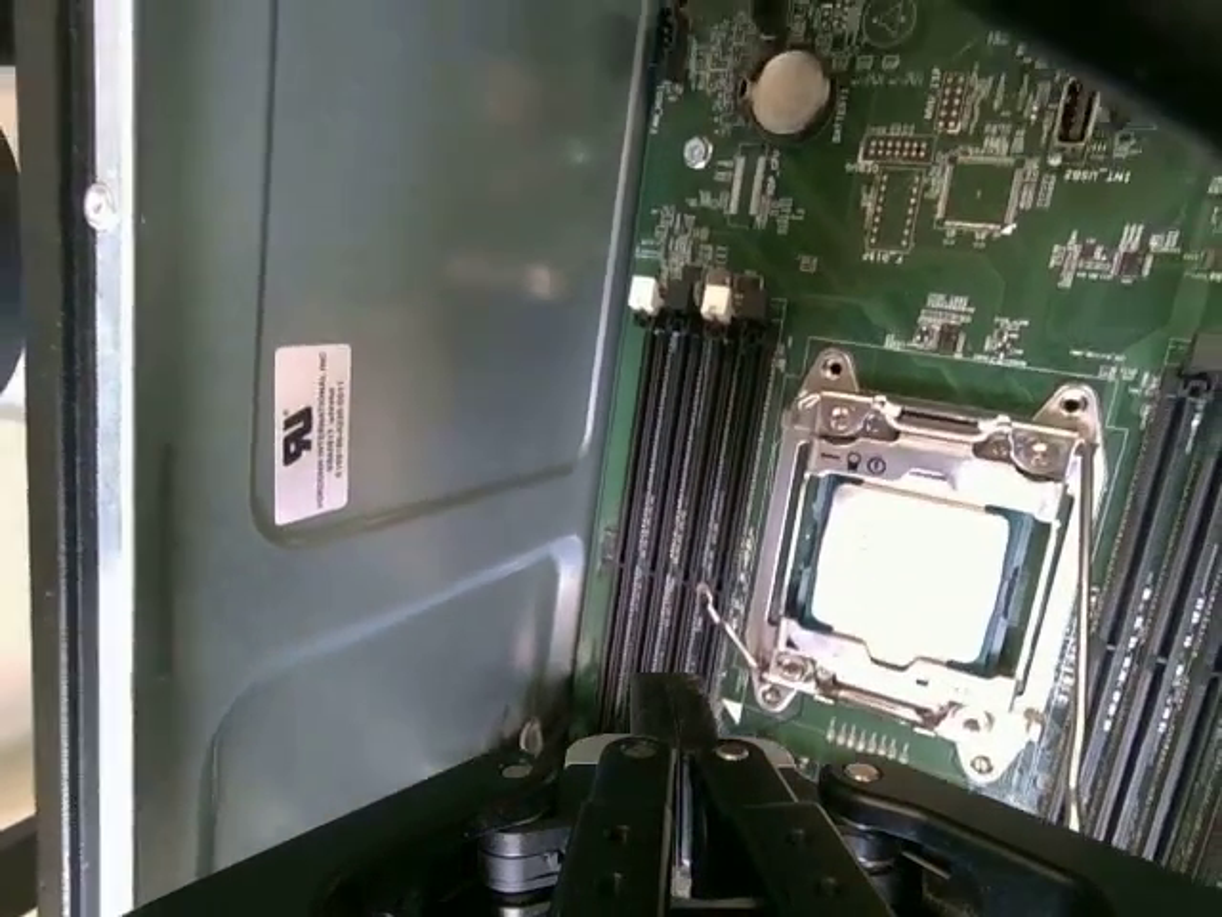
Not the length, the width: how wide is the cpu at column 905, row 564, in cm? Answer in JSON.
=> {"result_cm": 4.3}
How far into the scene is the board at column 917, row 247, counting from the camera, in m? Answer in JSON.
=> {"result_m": 0.184}
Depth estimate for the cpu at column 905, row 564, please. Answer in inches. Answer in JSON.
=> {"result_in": 7.4}
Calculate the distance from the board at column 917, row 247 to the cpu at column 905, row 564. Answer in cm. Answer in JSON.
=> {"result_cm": 7.8}
